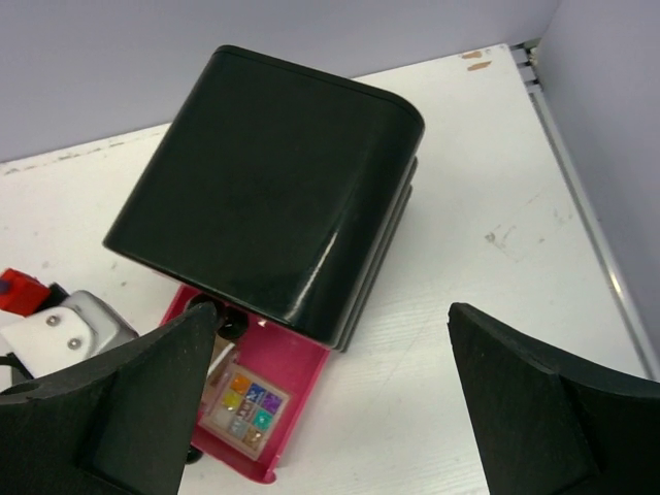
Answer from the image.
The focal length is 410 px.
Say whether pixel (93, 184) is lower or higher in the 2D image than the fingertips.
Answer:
higher
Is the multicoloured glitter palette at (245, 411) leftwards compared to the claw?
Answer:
yes
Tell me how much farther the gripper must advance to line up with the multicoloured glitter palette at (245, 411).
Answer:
~70 mm
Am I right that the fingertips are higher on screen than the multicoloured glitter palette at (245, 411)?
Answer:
yes
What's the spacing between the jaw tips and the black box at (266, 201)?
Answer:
~160 mm
